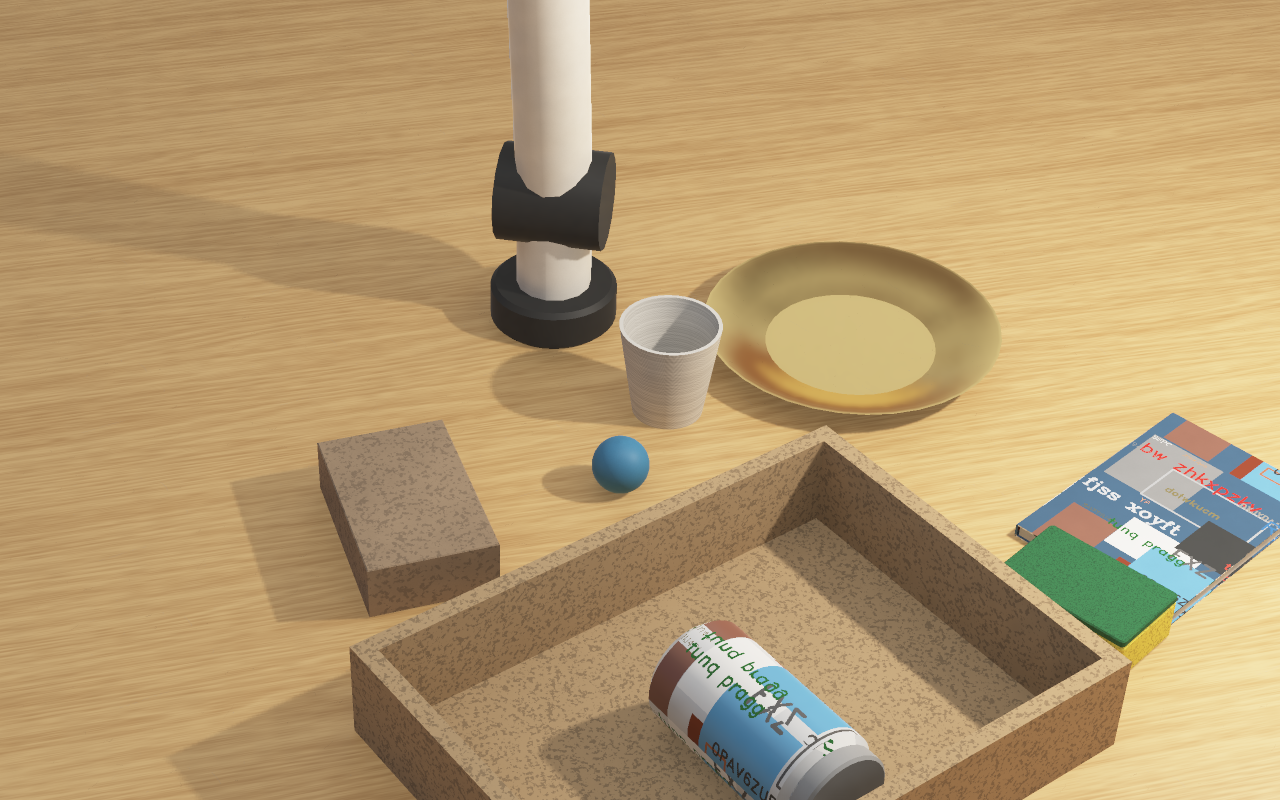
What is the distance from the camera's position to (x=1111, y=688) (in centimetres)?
148.6

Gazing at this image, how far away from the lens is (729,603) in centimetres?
162.3

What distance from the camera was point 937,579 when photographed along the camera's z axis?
1603 millimetres

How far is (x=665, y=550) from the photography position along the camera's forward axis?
160.6 centimetres

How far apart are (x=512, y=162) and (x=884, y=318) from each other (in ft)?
1.108

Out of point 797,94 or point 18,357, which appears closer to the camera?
point 18,357

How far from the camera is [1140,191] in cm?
207.9

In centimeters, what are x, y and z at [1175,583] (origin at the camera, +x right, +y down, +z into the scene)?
(37.9, 13.0, 164.2)

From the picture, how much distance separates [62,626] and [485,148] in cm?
69.1

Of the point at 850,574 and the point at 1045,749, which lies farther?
the point at 850,574

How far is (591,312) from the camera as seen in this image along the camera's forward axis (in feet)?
6.067

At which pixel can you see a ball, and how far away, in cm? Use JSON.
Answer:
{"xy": [620, 464], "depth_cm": 169.2}

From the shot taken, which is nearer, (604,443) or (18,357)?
(604,443)

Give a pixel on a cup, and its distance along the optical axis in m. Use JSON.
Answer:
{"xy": [669, 358], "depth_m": 1.728}

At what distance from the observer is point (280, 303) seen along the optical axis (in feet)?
6.235

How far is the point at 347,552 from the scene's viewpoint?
5.398 feet

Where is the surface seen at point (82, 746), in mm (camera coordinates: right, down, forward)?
(-361, 224, 1500)

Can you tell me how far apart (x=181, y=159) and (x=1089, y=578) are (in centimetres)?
92.4

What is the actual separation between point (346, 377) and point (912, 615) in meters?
0.497
